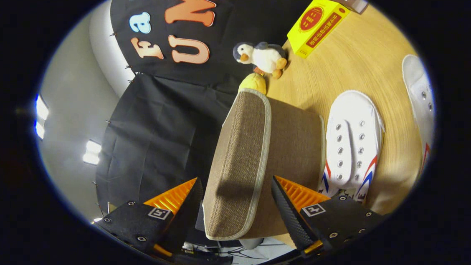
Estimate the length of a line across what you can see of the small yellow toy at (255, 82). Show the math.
True span ≈ 10.6 cm
Edge pixels: (242, 80), (266, 84)
Apparent span = √((266 - 242)² + (84 - 80)²) = 24 px
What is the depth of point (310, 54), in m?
0.304
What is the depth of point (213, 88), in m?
1.186
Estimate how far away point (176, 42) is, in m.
0.700
